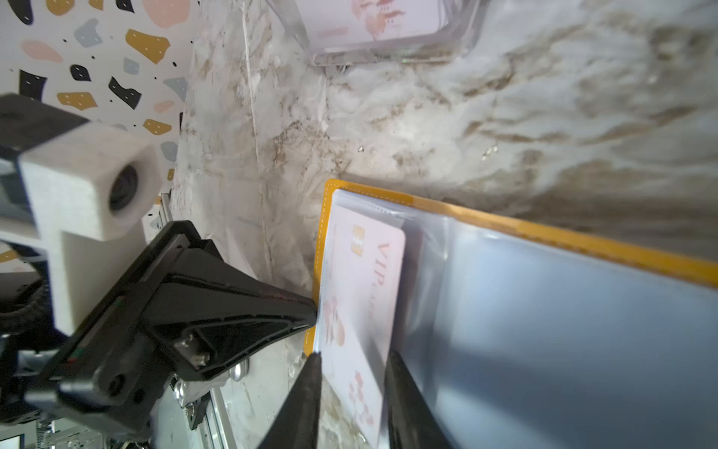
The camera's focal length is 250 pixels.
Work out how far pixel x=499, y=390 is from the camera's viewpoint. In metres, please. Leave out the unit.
0.079
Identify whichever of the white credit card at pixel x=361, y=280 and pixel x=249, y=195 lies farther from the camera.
pixel x=249, y=195
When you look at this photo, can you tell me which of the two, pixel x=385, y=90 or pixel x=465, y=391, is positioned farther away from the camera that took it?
pixel x=385, y=90
